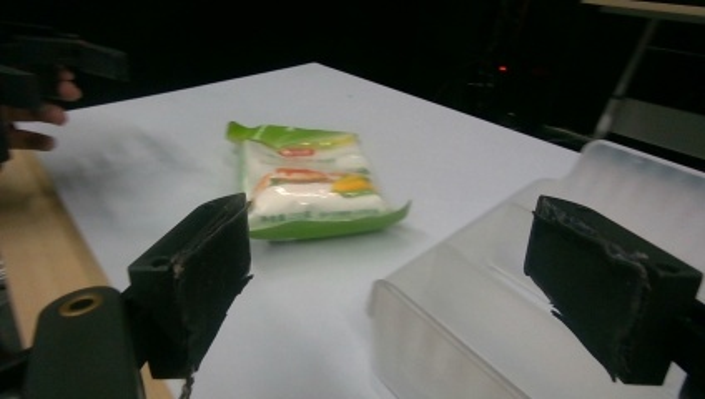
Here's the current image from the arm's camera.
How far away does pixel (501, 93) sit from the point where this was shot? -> It's about 80.8 inches away.
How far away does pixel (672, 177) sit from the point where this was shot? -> It's about 9.8 inches away.
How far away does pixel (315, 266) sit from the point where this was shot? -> It's about 11.1 inches away.
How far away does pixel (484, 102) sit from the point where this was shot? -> It's about 76.0 inches away.
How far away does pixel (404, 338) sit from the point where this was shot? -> It's about 6.2 inches away.
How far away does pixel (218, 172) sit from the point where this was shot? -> It's about 15.4 inches away.
